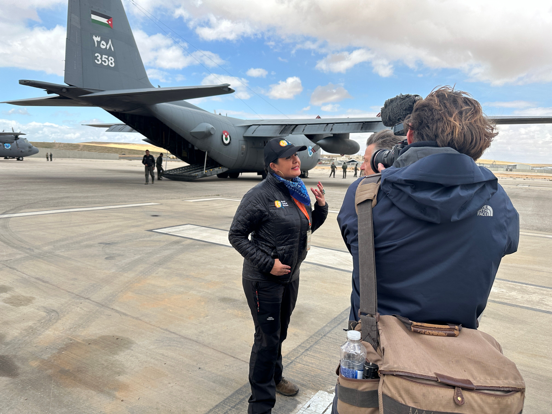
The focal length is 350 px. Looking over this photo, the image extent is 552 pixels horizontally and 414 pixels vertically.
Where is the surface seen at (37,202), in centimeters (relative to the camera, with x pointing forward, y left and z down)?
(1077, 741, -16)

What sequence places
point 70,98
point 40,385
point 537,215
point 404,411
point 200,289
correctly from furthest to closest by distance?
point 70,98 > point 537,215 > point 200,289 > point 40,385 > point 404,411

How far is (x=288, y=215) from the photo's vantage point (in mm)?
2518

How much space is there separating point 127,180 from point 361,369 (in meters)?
20.7

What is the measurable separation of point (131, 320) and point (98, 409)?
1.30m

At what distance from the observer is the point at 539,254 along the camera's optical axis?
6.88m

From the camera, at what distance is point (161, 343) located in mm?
3168

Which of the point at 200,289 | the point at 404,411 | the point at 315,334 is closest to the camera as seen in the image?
the point at 404,411

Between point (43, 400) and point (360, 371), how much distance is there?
2.35 meters

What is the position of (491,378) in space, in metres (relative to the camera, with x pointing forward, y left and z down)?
(1.19, -0.74, 0.59)

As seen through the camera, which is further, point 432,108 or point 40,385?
point 40,385

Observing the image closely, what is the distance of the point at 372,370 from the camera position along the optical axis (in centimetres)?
131

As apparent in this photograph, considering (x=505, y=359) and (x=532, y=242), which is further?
(x=532, y=242)

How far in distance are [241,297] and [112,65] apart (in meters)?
15.2

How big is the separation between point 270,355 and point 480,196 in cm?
166

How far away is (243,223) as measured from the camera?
248cm

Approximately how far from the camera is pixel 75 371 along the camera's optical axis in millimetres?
2746

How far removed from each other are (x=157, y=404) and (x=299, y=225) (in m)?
1.61

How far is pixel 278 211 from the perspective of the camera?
2.50 meters

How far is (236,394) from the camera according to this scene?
2553 millimetres

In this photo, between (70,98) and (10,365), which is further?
(70,98)

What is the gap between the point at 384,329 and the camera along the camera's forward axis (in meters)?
1.34

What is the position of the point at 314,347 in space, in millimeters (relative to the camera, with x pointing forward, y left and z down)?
(3215, -360, 1301)
